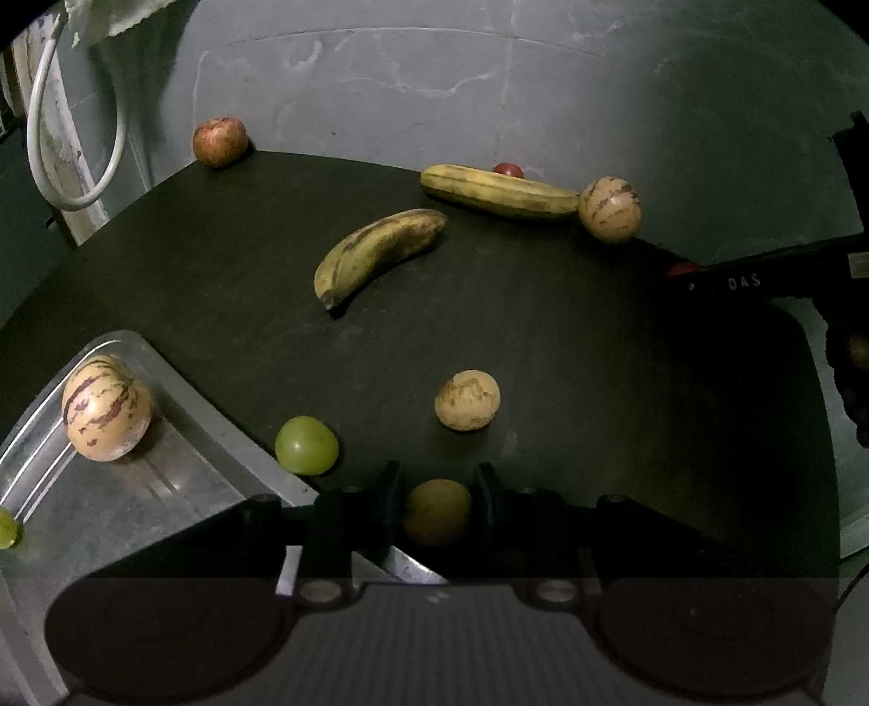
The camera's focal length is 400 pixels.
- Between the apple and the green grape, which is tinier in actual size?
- The green grape.
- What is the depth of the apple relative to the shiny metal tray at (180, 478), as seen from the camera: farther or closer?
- Farther.
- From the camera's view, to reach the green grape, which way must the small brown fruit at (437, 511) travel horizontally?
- Left.
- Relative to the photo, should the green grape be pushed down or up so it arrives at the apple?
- Up.
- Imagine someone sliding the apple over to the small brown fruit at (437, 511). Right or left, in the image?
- Right.
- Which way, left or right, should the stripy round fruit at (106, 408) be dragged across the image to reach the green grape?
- Right.
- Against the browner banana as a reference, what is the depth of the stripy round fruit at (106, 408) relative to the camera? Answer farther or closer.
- Closer.
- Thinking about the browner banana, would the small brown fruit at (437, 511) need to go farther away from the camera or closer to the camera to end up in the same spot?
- Farther.
